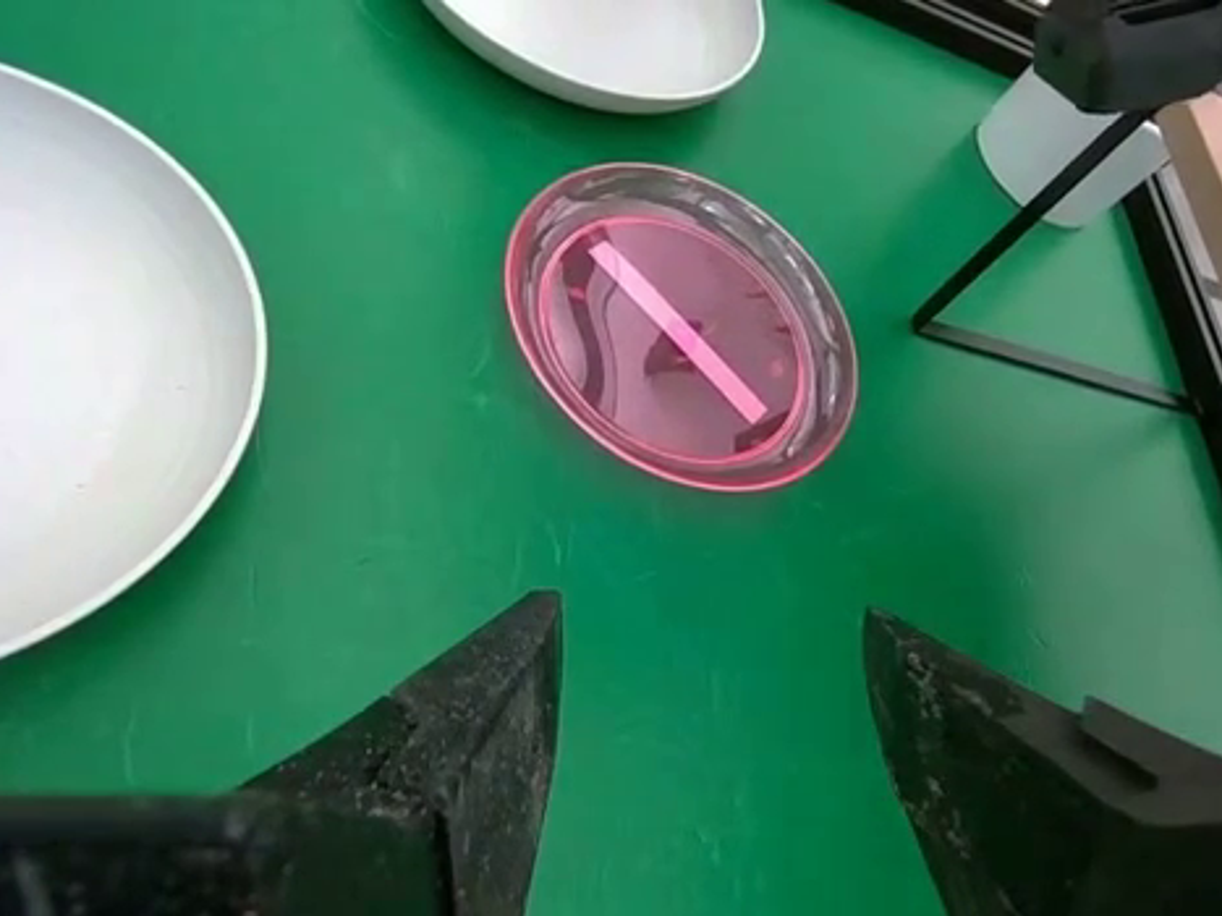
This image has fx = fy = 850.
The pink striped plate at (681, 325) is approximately 6.1 in in width.
